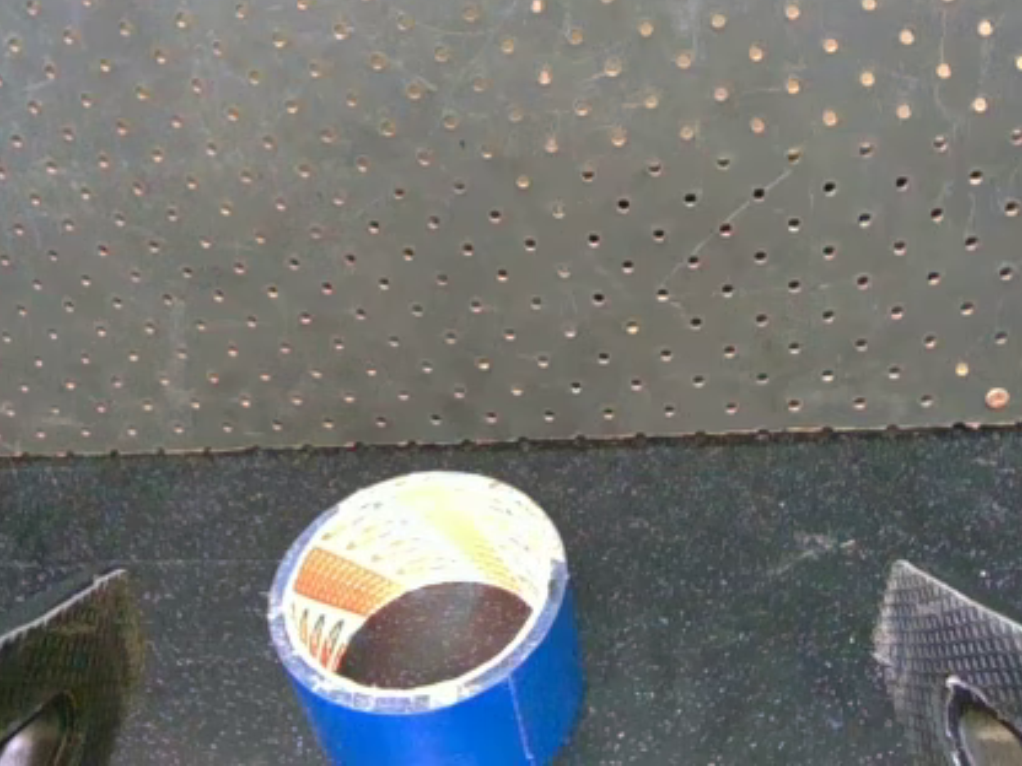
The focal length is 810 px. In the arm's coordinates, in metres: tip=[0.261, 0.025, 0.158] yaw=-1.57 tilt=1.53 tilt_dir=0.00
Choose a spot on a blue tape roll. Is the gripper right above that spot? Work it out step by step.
Blue tape roll: pixel (490, 718)
Going straight down, the gripper lands: below the picture
Gap right in the picture ≈ -0.022 m
Gap up in the picture ≈ 0.058 m
Picture right, in the arm's axes = (cos(yaw), sin(yaw)) = (cos(-1.57), sin(-1.57)) = (0.001, -1.000)
Picture up, in the arm's axes = (-sin(yaw), cos(yaw)) = (1.000, 0.001)
Move = gap right × picture right + gap up × picture up = -0.022 × (0.001, -1.000) + 0.058 × (1.000, 0.001) = (0.058, 0.022) m
New position = tip + move = (0.261, 0.025) + (0.058, 0.022) = (0.319, 0.047) m
Distance to move = √(0.058² + 0.022²) = 0.062 m
Lined up (within 0.02 m)? 0.062 ≥ 0.02, so no
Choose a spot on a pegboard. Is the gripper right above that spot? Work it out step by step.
Pegboard: pixel (669, 160)
Going straight down, the gripper lands: below the picture
Gap right in the picture ≈ 0.053 m
Gap up in the picture ≈ 0.223 m
Picture right, in the arm's axes = (cos(yaw), sin(yaw)) = (cos(-1.57), sin(-1.57)) = (0.001, -1.000)
Picture up, in the arm's axes = (-sin(yaw), cos(yaw)) = (1.000, 0.001)
Move = gap right × picture right + gap up × picture up = 0.053 × (0.001, -1.000) + 0.223 × (1.000, 0.001) = (0.223, -0.053) m
New position = tip + move = (0.261, 0.025) + (0.223, -0.053) = (0.484, -0.028) m
Distance to move = √(0.223² + (-0.053)²) = 0.229 m
Lined up (within 0.02 m)? 0.229 ≥ 0.02, so no
